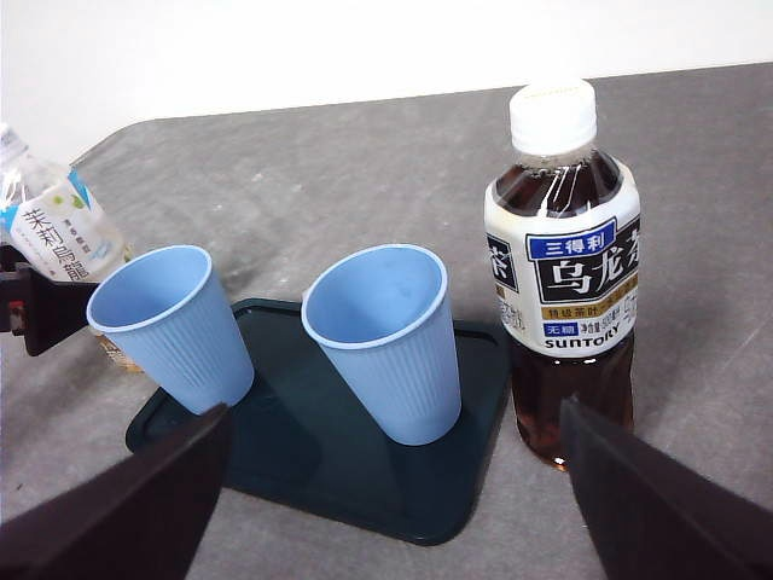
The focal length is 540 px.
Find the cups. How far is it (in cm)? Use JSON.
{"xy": [175, 328], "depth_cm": 32.9}
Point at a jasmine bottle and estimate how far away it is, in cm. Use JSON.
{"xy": [54, 222], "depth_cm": 35.4}
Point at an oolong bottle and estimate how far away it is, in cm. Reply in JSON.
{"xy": [562, 278], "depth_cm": 21.8}
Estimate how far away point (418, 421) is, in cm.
31.9
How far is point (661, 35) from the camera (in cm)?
60.2
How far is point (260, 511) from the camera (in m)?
0.335
